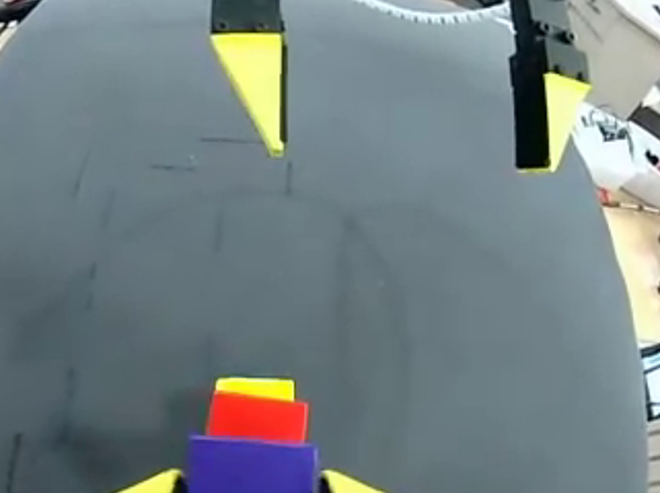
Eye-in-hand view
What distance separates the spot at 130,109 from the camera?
About 0.340 metres from the camera.

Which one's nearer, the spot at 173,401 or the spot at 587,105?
I'd say the spot at 173,401.

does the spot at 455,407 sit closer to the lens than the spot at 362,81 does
yes

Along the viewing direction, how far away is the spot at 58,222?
The spot at 58,222 sits about 0.271 metres away.

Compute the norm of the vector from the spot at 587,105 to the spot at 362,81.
It's about 1.765 metres.

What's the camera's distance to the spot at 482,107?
The camera is 0.440 metres from the spot at 482,107.

